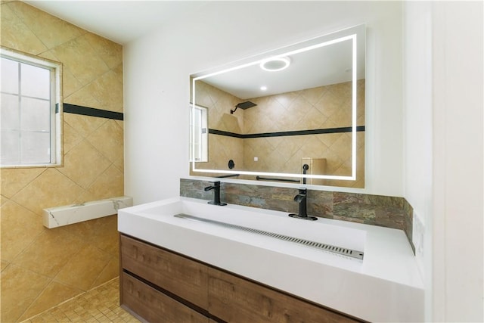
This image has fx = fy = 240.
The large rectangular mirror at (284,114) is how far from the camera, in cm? 160
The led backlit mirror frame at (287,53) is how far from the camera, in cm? 154
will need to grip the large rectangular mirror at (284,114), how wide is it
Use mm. 1174
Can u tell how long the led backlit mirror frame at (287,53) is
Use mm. 1281
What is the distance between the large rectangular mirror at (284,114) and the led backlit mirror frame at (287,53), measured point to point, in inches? 15
